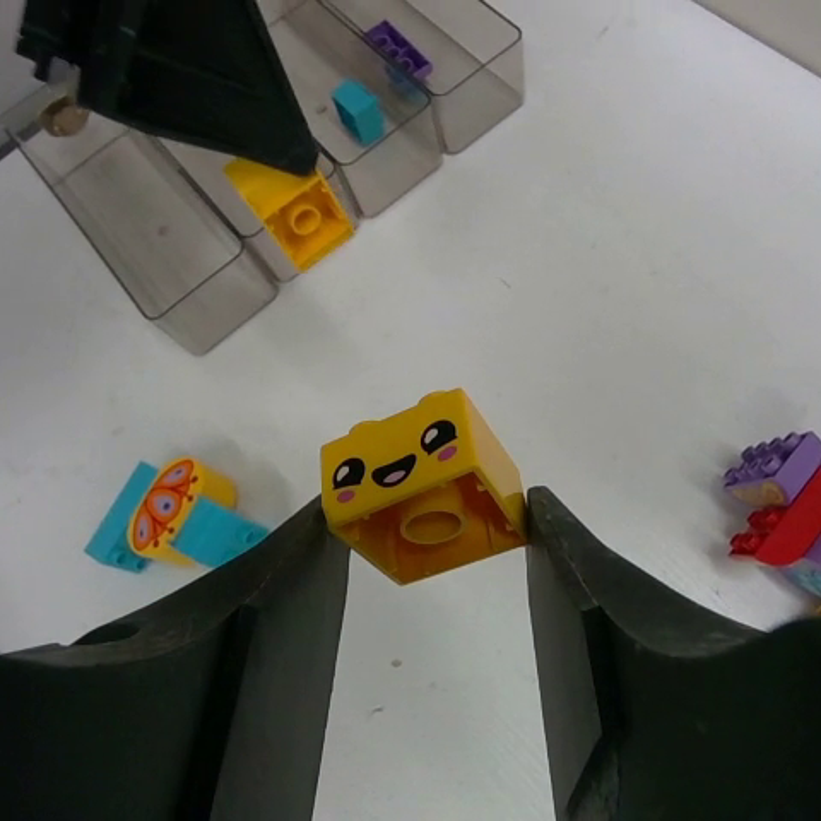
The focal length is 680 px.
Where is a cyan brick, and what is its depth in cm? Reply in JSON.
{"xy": [360, 112], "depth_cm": 48.3}
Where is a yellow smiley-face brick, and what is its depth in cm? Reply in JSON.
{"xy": [421, 488], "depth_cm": 12.0}
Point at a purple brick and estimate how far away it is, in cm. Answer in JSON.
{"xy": [399, 52], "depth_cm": 50.9}
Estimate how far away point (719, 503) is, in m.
0.396
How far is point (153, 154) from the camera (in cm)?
54.0
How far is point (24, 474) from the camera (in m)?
0.464
